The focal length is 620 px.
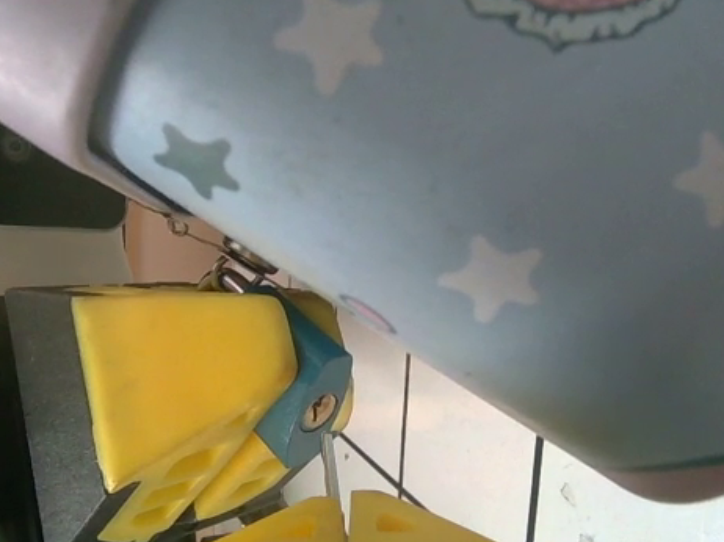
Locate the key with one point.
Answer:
(328, 466)

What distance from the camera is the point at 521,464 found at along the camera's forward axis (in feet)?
0.757

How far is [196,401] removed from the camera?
0.101 m

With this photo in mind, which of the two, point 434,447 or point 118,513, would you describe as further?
point 434,447

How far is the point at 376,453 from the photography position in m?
0.344

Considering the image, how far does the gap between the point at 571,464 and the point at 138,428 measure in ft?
0.515

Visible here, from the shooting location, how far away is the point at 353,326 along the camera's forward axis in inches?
14.80

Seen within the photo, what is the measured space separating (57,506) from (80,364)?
3.0 centimetres

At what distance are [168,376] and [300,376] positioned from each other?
0.074 feet

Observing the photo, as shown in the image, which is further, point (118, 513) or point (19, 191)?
point (19, 191)

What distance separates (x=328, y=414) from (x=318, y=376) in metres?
0.021

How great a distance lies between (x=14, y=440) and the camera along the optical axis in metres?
0.139

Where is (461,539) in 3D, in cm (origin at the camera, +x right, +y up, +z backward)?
(1.2, -3.2, -7.3)

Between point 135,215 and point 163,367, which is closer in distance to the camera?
point 163,367

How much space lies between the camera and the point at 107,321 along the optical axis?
0.337 feet

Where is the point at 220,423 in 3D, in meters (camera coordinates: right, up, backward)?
(-0.024, -0.026, -0.101)

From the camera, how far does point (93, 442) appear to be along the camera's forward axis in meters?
0.101

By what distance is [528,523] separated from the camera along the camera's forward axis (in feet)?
0.739
